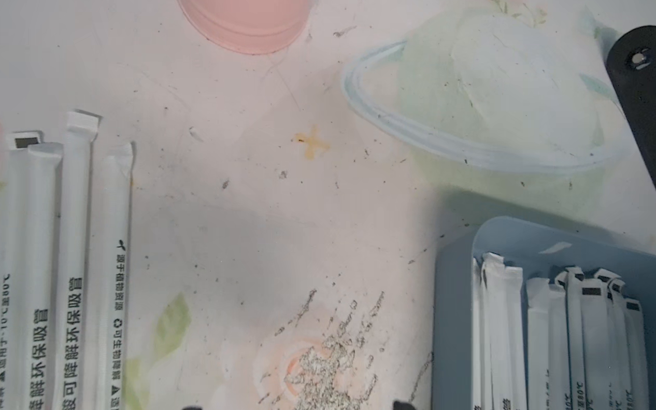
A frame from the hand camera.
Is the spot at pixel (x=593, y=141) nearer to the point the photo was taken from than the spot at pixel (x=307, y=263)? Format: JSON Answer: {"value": false}
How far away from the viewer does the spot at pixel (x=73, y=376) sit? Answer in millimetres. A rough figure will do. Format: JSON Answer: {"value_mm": 156}
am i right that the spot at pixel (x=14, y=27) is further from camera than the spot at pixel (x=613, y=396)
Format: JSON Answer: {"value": false}
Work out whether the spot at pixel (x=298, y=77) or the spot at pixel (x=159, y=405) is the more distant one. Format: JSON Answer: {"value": "spot at pixel (x=298, y=77)"}
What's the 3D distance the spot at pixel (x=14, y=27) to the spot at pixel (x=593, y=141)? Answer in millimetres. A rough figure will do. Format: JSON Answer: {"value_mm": 427}
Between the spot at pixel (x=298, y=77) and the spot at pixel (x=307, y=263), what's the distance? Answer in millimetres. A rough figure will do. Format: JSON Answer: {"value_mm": 117}
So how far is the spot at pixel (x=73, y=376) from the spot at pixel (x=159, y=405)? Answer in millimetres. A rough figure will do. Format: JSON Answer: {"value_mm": 43}
